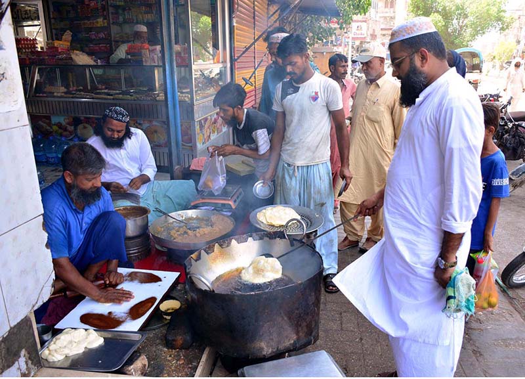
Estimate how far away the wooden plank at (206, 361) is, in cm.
249.8
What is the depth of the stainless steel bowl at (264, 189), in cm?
432.4
